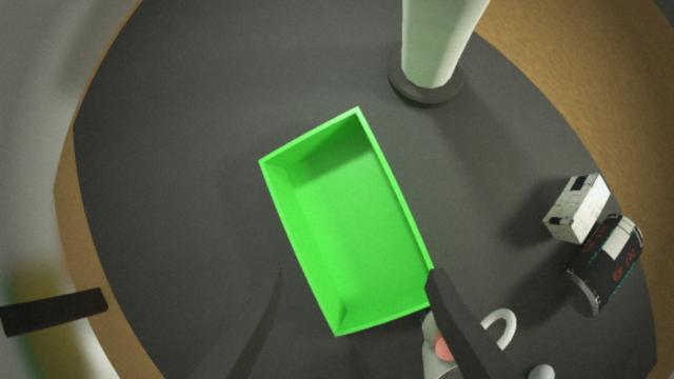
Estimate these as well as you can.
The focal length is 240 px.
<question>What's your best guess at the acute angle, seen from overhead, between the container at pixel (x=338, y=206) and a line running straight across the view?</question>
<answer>65°</answer>
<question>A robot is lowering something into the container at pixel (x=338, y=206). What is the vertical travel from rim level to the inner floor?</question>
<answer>5 cm</answer>
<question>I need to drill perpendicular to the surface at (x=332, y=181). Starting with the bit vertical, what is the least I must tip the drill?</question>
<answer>0°</answer>
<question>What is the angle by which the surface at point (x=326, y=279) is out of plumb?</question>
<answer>1°</answer>
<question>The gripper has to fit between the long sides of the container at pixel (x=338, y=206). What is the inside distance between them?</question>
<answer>10 cm</answer>
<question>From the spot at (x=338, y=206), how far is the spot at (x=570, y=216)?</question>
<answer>25 cm</answer>
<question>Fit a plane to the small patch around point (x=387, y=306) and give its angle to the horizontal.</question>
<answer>90°</answer>
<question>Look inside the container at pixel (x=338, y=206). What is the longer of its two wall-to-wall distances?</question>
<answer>18 cm</answer>
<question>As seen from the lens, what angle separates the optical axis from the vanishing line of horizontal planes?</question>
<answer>76°</answer>
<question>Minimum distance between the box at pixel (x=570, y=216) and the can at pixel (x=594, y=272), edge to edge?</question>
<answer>3 cm</answer>
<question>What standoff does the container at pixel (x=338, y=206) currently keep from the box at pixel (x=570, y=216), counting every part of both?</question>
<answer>15 cm</answer>
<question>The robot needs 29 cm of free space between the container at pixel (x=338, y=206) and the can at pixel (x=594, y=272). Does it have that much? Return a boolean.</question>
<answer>false</answer>
